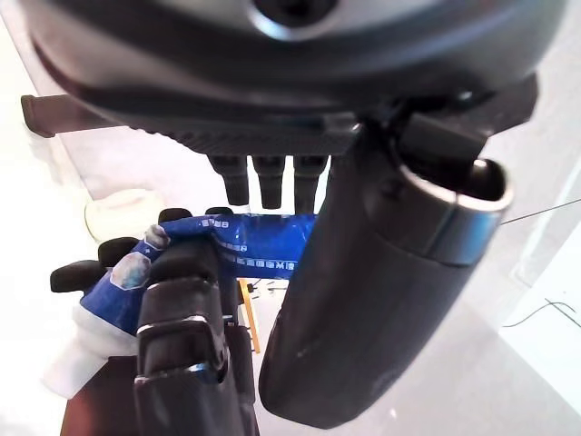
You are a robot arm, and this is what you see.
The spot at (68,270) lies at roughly 5.1 in from the camera.
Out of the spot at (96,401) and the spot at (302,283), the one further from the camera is the spot at (96,401).
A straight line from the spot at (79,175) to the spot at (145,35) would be 22.0 in long.
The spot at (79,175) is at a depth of 18.7 in.
